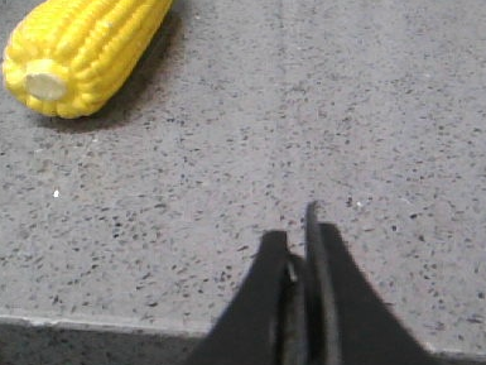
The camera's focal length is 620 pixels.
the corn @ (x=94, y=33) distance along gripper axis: 6.5 inches
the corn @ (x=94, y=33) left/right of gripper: left
